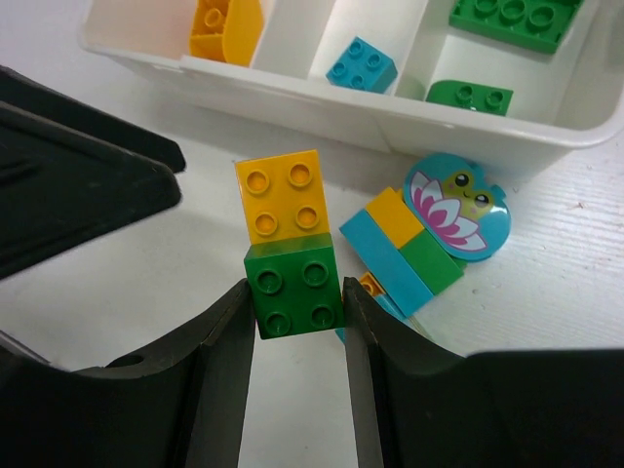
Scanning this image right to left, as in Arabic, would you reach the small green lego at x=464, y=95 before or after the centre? Before.
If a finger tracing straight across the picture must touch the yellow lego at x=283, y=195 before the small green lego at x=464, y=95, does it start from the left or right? Left.
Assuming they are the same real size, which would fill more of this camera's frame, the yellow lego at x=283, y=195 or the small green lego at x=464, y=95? The yellow lego.
